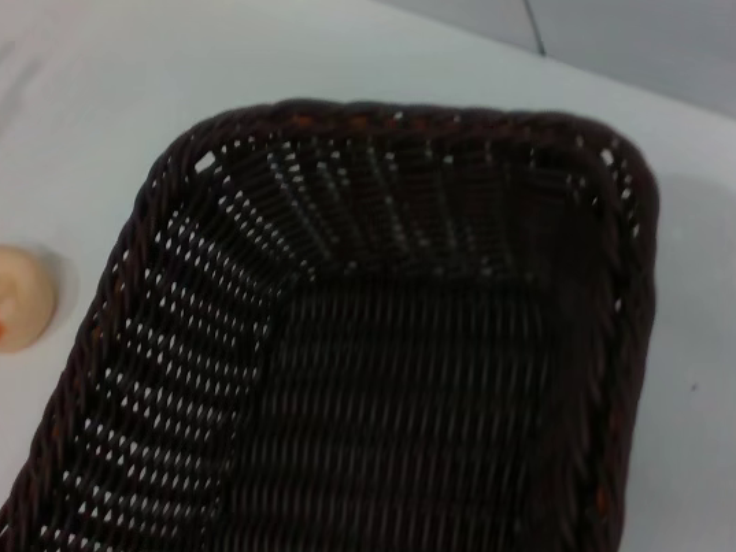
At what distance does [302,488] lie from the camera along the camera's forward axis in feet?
1.264

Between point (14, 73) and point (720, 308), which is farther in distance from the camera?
point (14, 73)

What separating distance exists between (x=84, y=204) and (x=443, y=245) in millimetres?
231

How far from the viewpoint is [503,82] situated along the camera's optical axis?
1.417 ft

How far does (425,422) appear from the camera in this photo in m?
0.381

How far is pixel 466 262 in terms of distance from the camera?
0.396 metres

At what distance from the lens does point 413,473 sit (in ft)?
1.221

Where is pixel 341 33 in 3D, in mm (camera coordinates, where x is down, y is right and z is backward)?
(-140, -15, -483)

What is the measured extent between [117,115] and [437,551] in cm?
33.2

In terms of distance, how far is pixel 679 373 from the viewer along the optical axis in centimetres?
36.7

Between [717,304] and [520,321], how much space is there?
87 millimetres

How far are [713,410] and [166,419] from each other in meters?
0.240

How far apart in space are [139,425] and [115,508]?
3.6cm

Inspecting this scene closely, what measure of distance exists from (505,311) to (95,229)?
0.245m

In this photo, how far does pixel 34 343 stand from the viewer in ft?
1.482

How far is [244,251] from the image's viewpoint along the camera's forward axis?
40.5cm

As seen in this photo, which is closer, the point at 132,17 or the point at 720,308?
the point at 720,308

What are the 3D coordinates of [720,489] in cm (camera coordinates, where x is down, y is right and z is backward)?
(8.9, 14.6, -34.4)

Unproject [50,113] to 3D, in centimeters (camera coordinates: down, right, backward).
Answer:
(-10.6, -20.7, -54.8)

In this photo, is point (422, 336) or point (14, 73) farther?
point (14, 73)

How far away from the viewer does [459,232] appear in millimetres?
379
